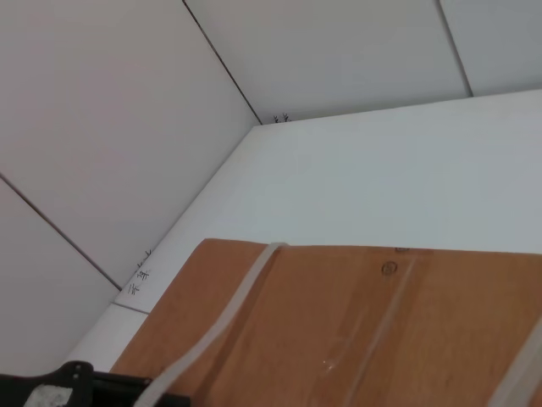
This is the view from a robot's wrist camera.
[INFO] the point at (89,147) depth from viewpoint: 84.2cm.
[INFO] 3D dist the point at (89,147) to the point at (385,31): 49.5cm.
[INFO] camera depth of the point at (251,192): 86.3cm.
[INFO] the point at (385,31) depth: 70.7cm.
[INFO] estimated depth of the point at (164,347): 41.1cm.
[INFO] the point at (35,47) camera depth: 77.7cm.
